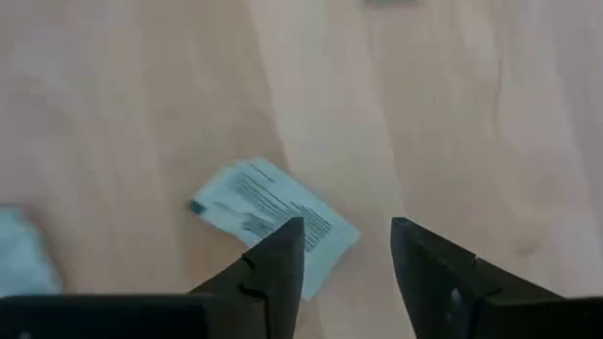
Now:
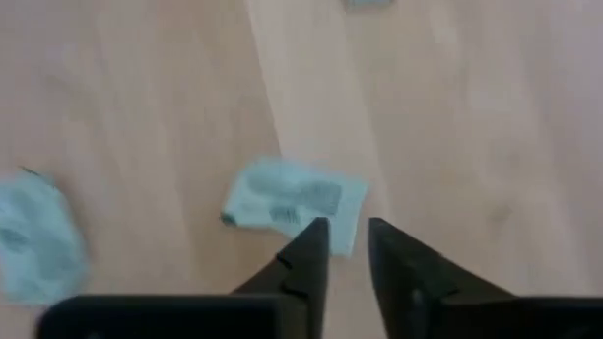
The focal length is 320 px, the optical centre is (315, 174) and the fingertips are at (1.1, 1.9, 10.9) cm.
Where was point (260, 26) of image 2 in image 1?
[264, 25]
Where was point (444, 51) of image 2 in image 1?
[475, 57]
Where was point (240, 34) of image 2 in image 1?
[241, 36]
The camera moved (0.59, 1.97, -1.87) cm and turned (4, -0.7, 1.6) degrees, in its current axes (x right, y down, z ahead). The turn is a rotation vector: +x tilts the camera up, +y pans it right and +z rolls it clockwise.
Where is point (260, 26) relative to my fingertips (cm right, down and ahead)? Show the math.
Same point in image 1: (264, 25)
Lens distortion: small
With the camera's turn undone = (264, 25) rotated by (-4, 0.7, -1.6) degrees = (266, 53)
Shift in y = 53 − 26 = 27 px
Pixels from centre = 53 − 174 = -121 px
Depth = (focal length × move down − pixels from centre × move ahead) ÷ shift = (320 × 1.97 − (-121) × (-1.87)) ÷ 27 = (630.4 − 226.27) ÷ 27 = 404.13 ÷ 27 = 15.0 cm
Right of the camera = (x − centre x) × depth ÷ focal length = (260 − 315) × 15.0 ÷ 320 = -2.6 cm
Down from the camera = (y − centre y) × depth ÷ focal length = (26 − 174) × 15.0 ÷ 320 = -6.9 cm
Offset = (right, down, depth) − fingertips = (-2.6, -6.9, 15.0) − (1.1, 1.9, 10.9) = (-3.7, -8.8, 4.1) cm
If I closed now, would that point be between the fingertips? no
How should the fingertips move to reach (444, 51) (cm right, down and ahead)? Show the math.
Same point in image 1: (475, 57)
Lens distortion: small
With the camera's turn undone = (475, 57) rotated by (-4, 0.7, -1.6) degrees = (473, 77)
Shift in x = 473 − 444 = 29 px
Pixels from centre = 473 − 315 = 158 px
Depth = (focal length × move right − pixels from centre × move ahead) ÷ shift = (320 × 0.59 − 158 × (-1.87)) ÷ 29 = (188.8 − (-295.46)) ÷ 29 = 484.26 ÷ 29 = 16.7 cm
Right of the camera = (x − centre x) × depth ÷ focal length = (444 − 315) × 16.7 ÷ 320 = 6.7 cm
Down from the camera = (y − centre y) × depth ÷ focal length = (51 − 174) × 16.7 ÷ 320 = -6.4 cm
Offset = (right, down, depth) − fingertips = (6.7, -6.4, 16.7) − (1.1, 1.9, 10.9) = (5.6, -8.3, 5.8) cm
If I closed now, would that point be between the fingertips? no
